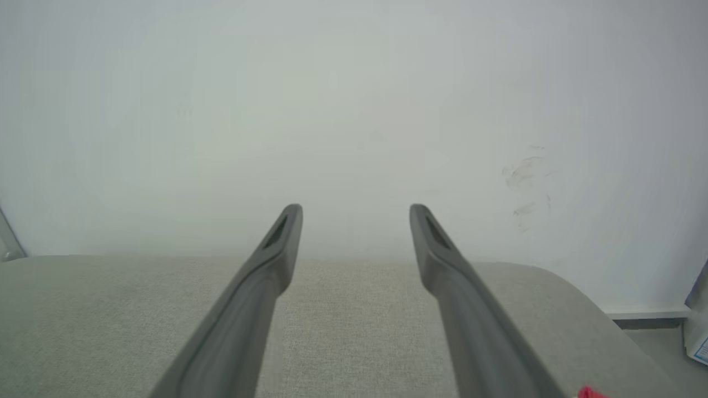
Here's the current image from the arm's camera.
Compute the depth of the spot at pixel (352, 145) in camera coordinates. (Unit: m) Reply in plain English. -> The distance from the camera to the spot at pixel (352, 145) is 0.586 m.
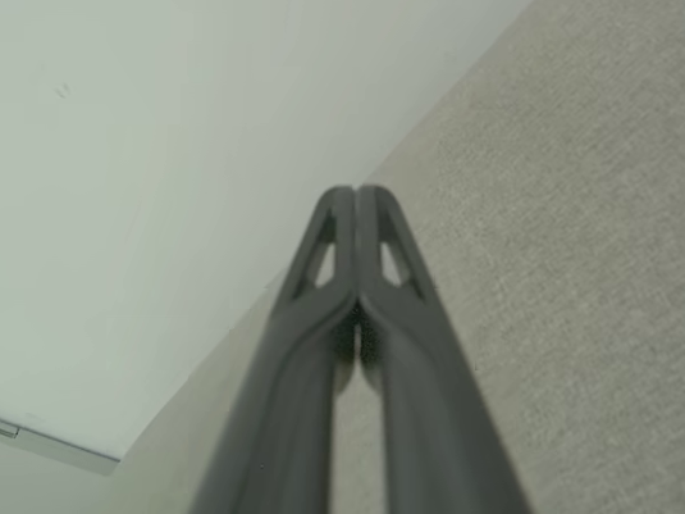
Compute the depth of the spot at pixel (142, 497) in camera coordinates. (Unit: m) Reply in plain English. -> The distance from the camera to the spot at pixel (142, 497) is 0.579 m.
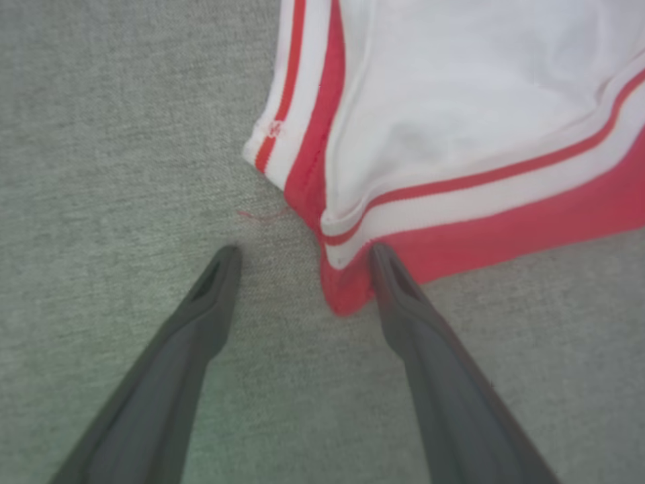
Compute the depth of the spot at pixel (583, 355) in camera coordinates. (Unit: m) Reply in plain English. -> The distance from the camera to the spot at pixel (583, 355) is 0.108 m.
